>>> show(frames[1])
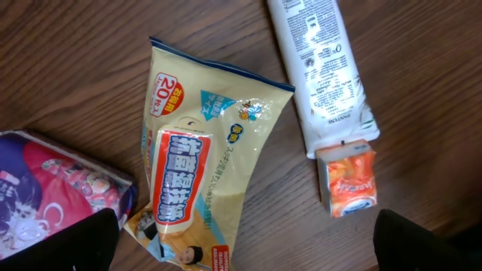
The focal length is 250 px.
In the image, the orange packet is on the right.
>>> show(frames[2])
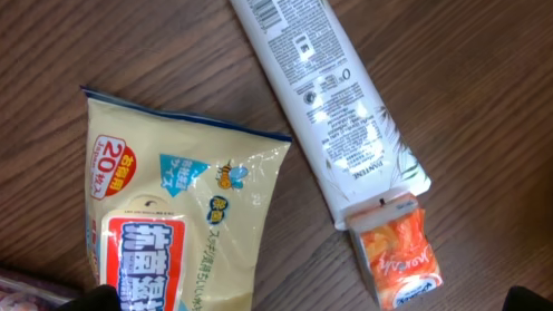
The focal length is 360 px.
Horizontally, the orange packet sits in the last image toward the right.
